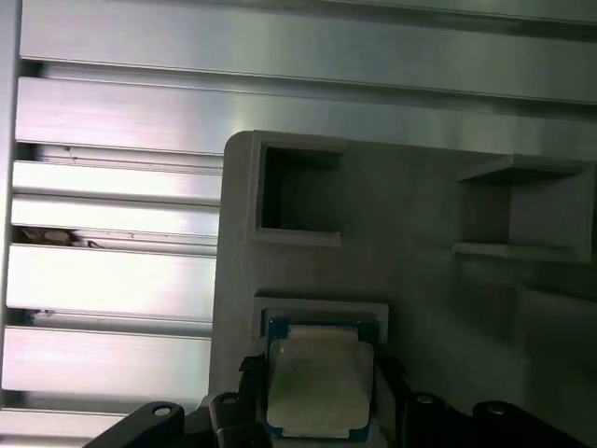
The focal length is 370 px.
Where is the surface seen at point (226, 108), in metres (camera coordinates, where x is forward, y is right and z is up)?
(0.175, -0.034, 0.057)

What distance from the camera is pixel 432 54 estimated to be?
17.8cm

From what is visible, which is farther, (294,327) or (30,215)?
(30,215)

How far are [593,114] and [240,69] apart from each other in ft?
0.580

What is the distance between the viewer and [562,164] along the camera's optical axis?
134 mm

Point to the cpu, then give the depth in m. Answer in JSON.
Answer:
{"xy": [319, 386], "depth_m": 0.146}

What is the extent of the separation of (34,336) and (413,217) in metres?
0.190

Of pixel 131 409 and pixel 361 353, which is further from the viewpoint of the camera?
pixel 131 409

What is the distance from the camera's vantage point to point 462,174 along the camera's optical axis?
0.555ft

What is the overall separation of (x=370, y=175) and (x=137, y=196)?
11.1 centimetres

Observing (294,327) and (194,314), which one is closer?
(294,327)

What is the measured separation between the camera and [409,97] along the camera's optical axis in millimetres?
179

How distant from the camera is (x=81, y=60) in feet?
0.569

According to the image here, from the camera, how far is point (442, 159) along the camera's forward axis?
0.566ft

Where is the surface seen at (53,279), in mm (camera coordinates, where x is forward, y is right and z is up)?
(175, -118, -24)

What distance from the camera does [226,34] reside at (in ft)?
0.574

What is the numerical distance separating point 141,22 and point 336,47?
94 millimetres

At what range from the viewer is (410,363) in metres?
0.171
